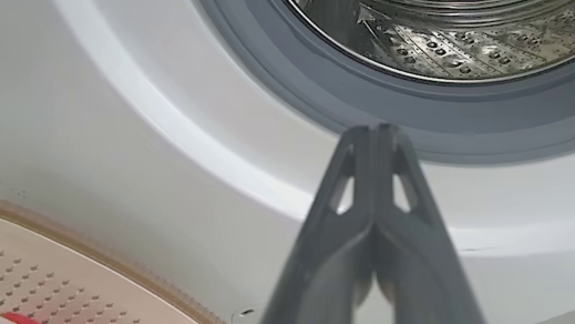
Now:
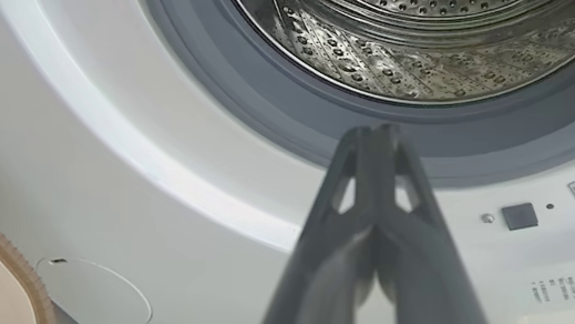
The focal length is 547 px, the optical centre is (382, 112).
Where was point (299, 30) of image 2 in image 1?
[397, 43]
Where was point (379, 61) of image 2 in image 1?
[483, 47]
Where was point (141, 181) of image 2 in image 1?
[290, 222]
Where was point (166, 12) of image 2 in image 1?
[262, 65]
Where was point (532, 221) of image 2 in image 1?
out of view
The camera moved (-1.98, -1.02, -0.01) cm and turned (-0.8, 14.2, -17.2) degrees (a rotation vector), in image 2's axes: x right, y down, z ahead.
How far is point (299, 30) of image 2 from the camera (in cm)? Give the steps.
Match in image 1: (397, 43)
Lens distortion: small
With the camera's turn undone = (397, 43) rotated by (0.8, -14.2, 17.2) degrees = (283, 21)
Parallax in x = 283 − 299 = -16 px
Pixels from centre = 283 − 382 = -99 px
Depth = (focal length × move right − pixels from centre × move ahead) / parallax = (547 × (-1.98) − (-99) × (-0.01)) / (-16) = (-1083.06 − 0.99) / (-16) = -1084.05 / (-16) = 67.8 cm
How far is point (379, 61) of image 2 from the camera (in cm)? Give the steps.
Match in image 1: (483, 47)
Lens distortion: small
With the camera's turn undone = (483, 47) rotated by (0.8, -14.2, 17.2) degrees = (364, 53)
Parallax in x = 364 − 379 = -15 px
Pixels from centre = 364 − 382 = -18 px
Depth = (focal length × move right − pixels from centre × move ahead) / parallax = (547 × (-1.98) − (-18) × (-0.01)) / (-15) = (-1083.06 − 0.18) / (-15) = -1083.24 / (-15) = 72.2 cm
